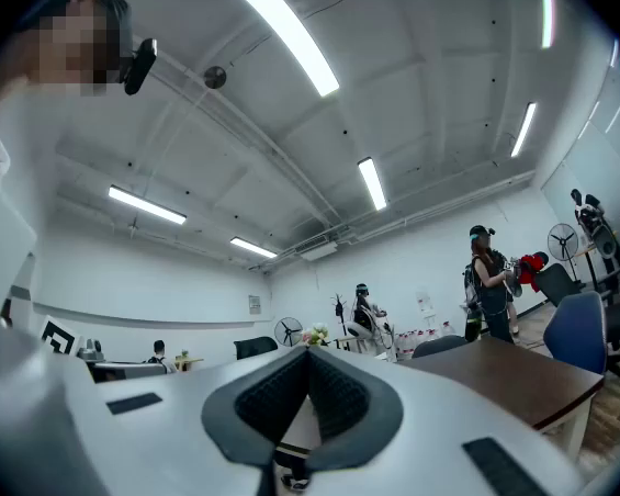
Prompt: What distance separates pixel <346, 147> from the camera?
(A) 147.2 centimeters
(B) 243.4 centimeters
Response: (B) 243.4 centimeters

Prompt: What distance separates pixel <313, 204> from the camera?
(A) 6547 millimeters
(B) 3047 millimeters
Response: (B) 3047 millimeters

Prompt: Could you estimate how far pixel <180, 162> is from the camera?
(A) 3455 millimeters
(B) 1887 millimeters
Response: (B) 1887 millimeters

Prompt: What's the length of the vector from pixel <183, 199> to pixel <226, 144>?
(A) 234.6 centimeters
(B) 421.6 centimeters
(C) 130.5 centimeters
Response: (C) 130.5 centimeters

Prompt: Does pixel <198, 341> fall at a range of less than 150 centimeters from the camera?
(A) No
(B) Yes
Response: (A) No

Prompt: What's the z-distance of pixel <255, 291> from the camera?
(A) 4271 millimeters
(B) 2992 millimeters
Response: (A) 4271 millimeters

